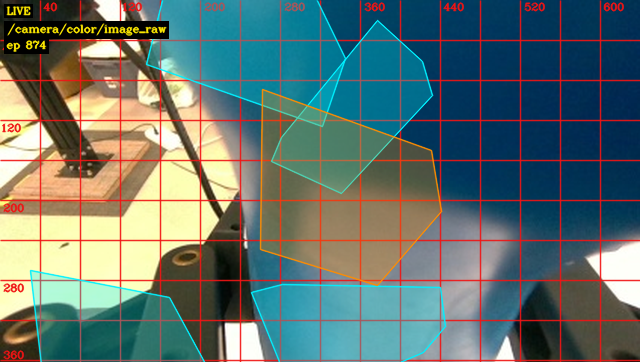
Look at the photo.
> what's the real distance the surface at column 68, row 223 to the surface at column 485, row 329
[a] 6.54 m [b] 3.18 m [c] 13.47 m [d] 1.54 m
[d] 1.54 m
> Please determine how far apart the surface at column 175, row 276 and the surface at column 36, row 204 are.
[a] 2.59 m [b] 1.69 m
[b] 1.69 m
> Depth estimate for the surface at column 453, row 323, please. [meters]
0.06 m
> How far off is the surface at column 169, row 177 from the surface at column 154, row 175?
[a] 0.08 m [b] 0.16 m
[a] 0.08 m
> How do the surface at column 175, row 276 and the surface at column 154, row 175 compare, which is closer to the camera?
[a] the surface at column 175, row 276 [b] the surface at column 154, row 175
[a] the surface at column 175, row 276
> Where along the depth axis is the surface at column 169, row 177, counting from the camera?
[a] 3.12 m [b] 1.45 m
[b] 1.45 m
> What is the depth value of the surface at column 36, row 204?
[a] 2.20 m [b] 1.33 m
[b] 1.33 m
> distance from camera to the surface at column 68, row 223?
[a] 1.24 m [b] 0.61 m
[a] 1.24 m
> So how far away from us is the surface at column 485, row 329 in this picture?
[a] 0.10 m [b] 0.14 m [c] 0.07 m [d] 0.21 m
[c] 0.07 m
